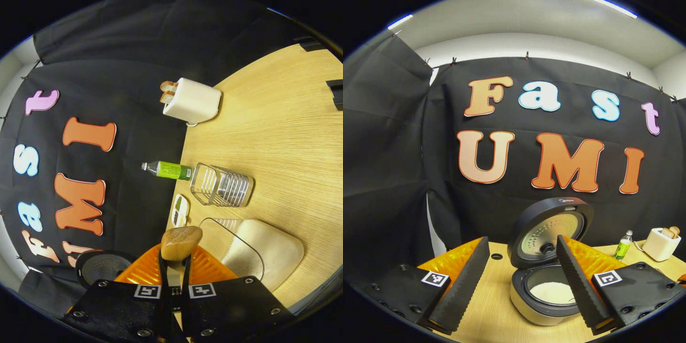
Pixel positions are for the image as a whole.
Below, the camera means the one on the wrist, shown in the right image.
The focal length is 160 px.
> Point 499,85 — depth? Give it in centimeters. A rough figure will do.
75
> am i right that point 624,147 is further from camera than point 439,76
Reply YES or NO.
NO.
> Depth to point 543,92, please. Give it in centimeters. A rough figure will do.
72
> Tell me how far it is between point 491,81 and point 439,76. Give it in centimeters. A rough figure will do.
44
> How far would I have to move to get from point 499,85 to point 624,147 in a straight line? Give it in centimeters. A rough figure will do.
80
